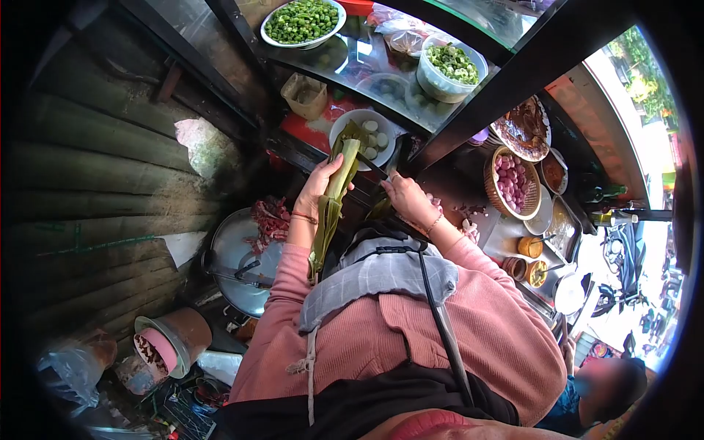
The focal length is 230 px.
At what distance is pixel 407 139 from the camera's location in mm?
553

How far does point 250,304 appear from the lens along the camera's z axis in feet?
2.07

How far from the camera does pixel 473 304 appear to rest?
0.21m

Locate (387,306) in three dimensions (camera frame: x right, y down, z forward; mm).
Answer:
(40, 89, 213)

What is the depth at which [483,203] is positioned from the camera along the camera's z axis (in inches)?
20.32

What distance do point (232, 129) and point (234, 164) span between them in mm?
158

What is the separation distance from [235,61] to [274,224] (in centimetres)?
41.6

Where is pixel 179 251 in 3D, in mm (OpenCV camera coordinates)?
(-513, 100, 537)

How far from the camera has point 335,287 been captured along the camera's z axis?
0.26 m

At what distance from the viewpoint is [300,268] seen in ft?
1.29

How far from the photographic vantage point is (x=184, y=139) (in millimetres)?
371

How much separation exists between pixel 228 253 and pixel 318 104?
50.9 cm

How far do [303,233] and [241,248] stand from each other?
315 millimetres

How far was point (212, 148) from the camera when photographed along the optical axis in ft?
1.58

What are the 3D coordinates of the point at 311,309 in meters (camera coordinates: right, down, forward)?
(-0.043, 0.108, 0.248)

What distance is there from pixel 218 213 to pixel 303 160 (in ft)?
1.27

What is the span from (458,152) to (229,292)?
765 mm

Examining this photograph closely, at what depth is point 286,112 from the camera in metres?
0.57
